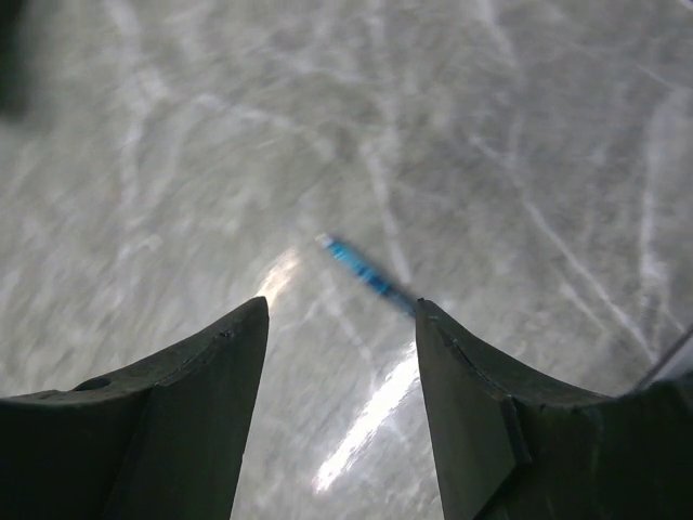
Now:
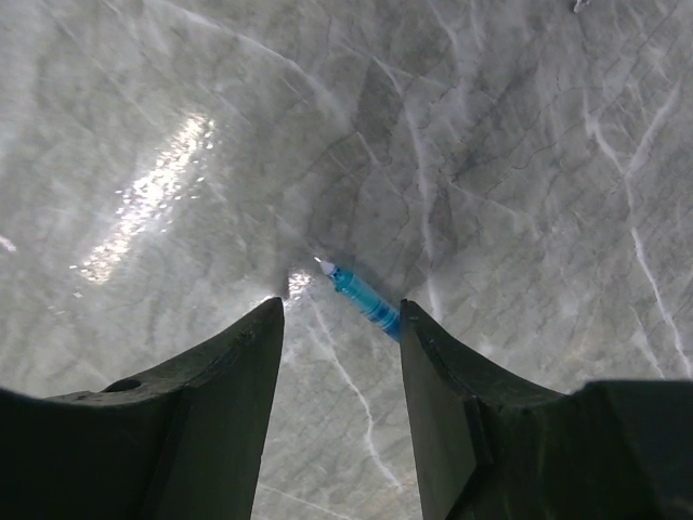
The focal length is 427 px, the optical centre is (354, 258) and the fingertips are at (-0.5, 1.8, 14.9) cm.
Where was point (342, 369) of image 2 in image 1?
[349, 323]
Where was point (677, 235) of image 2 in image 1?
[562, 204]
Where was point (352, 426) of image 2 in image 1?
[360, 377]
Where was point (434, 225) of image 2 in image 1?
[390, 211]
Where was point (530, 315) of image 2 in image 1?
[473, 273]
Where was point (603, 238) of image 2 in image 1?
[508, 211]
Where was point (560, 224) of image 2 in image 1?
[473, 204]
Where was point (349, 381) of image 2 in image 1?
[353, 334]
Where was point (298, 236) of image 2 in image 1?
[310, 224]
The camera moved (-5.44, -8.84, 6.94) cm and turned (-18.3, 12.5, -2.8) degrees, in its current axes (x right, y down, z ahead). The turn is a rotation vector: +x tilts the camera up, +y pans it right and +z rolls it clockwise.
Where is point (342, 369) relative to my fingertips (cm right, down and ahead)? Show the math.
In image 1: (349, 323)
Lens distortion: small
Corrected for the turn = (349, 323) rotated by (18.3, -12.5, 2.8) degrees = (253, 182)
Parallax in y = 182 − 369 = -187 px
Pixels from centre = 182 − 258 = -76 px
Depth = (focal length × move down − pixels from centre × move ahead) / parallax = (427 × (-8.84) − (-76) × 6.94) / (-187) = (-3774.68 − (-527.44)) / (-187) = -3247.24 / (-187) = 17.4 cm
Right of the camera = (x − centre x) × depth / focal length = (342 − 354) × 17.4 / 427 = -0.5 cm
Down from the camera = (y − centre y) × depth / focal length = (369 − 258) × 17.4 / 427 = 4.5 cm
From the fingertips = (right, down, depth) − fingertips = (-0.5, 4.5, 17.4) − (-0.5, 1.8, 14.9) = (0.0, 2.7, 2.5) cm
Between the fingers? no
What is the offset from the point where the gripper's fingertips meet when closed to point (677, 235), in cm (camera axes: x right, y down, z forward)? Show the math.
In image 1: (562, 204)
Lens distortion: small
Corrected for the turn = (562, 204) rotated by (18.3, -12.5, 2.8) degrees = (474, 73)
Parallax in x = 474 − 677 = -203 px
Pixels from centre = 474 − 354 = 120 px
Depth = (focal length × move right − pixels from centre × move ahead) / parallax = (427 × (-5.44) − 120 × 6.94) / (-203) = (-2322.88 − 832.8) / (-203) = -3155.68 / (-203) = 15.5 cm
Right of the camera ≈ 11.9 cm
Down from the camera ≈ -0.8 cm
From the fingertips = (right, down, depth) − fingertips = (11.9, -0.8, 15.5) − (-0.5, 1.8, 14.9) = (12.4, -2.6, 0.6) cm
Between the fingers? no
